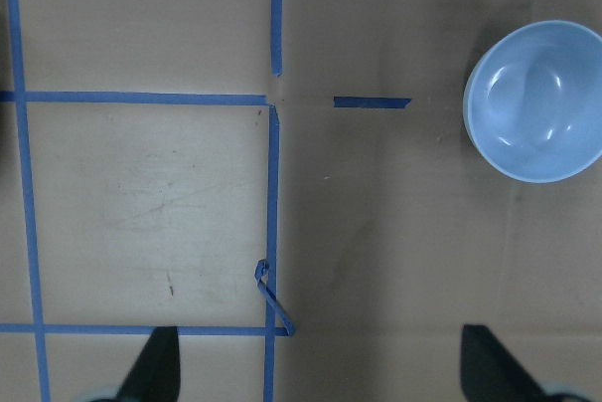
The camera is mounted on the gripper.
The scene depth at the blue bowl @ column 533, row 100 is 436 mm.
With respect to the gripper tips, the lateral displacement of the blue bowl is 222 mm to the right.
In the gripper's frame, the blue bowl sits relative to its pointing line, up or down, at 88 mm up.
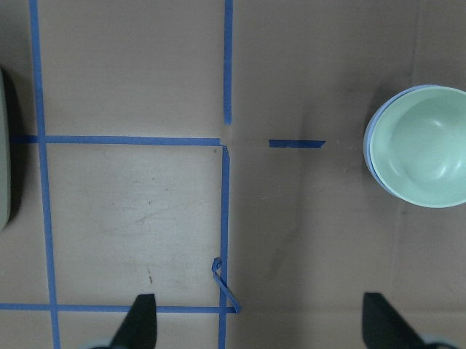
The scene depth at the green bowl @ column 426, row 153 is 439 mm.
With respect to the gripper tips, the lateral displacement of the green bowl is 237 mm to the right.
In the gripper's frame, the green bowl sits relative to its pointing line, up or down, at 57 mm up.
